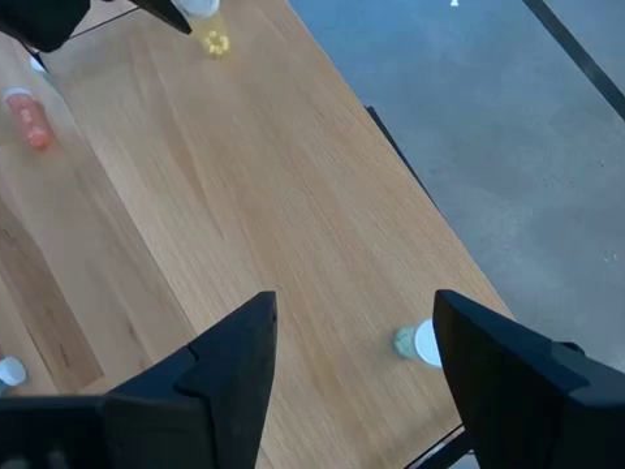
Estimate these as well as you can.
sensor-to-green bottle at (419, 341) distance	0.23 m
viewer distance to the yellow medicine bottle at (214, 42)	0.34 m
distance camera to the point at (300, 266)	0.30 m
the point at (399, 377) observed depth	0.29 m
the green bottle at (419, 341) ↔ the yellow medicine bottle at (214, 42) distance	0.28 m
the point at (581, 340) → the point at (124, 352) length	1.37 m
